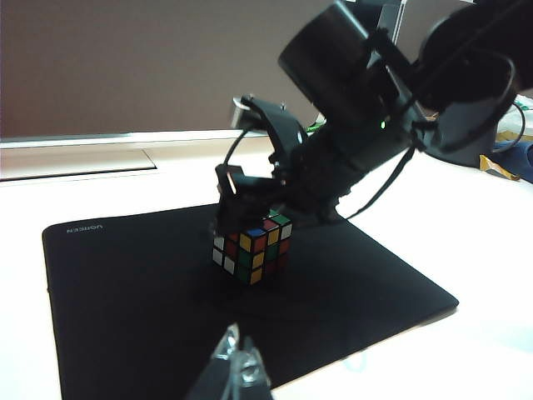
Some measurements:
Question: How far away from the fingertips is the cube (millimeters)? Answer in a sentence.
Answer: The separation between the fingertips and the cube measures 264 mm.

